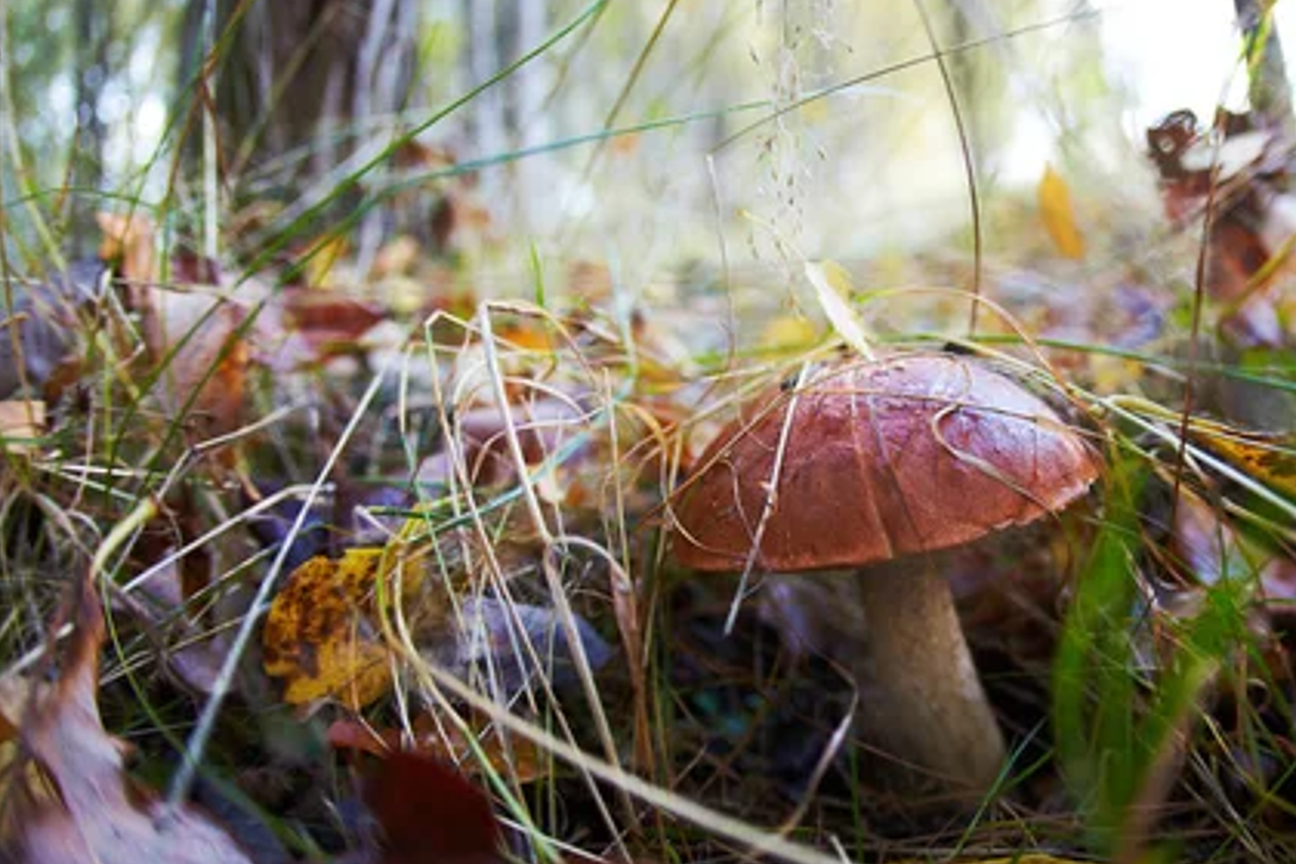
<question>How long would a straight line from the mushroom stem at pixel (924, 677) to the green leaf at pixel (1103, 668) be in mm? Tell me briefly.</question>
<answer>About 50 millimetres.</answer>
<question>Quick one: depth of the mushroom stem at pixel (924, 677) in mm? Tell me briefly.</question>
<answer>I'd estimate 309 millimetres.</answer>
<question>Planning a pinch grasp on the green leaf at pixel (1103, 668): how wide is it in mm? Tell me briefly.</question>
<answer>roughly 18 millimetres</answer>
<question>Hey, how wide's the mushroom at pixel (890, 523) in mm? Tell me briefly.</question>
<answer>Approximately 95 millimetres.</answer>
